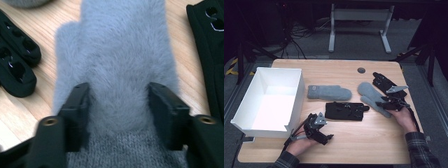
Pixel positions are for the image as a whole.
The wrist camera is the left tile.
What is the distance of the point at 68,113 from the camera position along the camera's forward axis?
6.8 cm

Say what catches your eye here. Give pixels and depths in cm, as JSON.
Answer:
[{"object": "grey mitten", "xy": [122, 45], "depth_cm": 11.4}]

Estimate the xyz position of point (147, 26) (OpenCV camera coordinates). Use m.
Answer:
(0.028, -0.047, 0.124)

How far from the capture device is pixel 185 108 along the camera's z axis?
6.8 centimetres

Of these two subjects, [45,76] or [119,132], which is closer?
[119,132]

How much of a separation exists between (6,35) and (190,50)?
170 mm

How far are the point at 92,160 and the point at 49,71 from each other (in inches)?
3.34

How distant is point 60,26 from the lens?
0.493ft

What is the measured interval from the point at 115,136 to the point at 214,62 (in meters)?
0.104

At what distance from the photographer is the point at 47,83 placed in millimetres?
129

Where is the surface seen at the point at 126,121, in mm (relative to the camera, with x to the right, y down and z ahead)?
(9, 24, 96)

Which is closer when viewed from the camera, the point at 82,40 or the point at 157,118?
the point at 157,118

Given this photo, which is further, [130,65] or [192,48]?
[192,48]

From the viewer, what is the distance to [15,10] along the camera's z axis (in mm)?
166

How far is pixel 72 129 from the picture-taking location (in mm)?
69

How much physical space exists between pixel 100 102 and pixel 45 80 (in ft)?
0.201

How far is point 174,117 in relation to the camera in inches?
2.71

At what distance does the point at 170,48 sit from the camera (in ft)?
0.401
